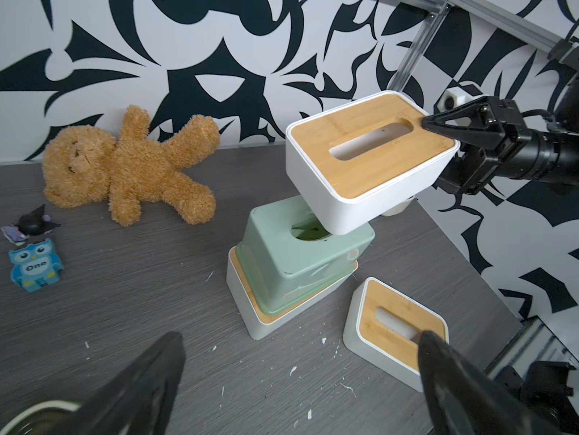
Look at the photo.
**How much more must the gripper move forward for its fingers to be level with the green box at pixel (294, 259)? Give it in cm.**
18 centimeters.

**The top box at pixel (364, 157) is the target. How far do I shift sideways and vertically to align? Give it in cm.**
Right 7 centimeters, up 2 centimeters.

**How deep is the top box at pixel (364, 157) relative to the fingertips, in the gripper's pointing direction? Give it in cm.**
19 centimeters.

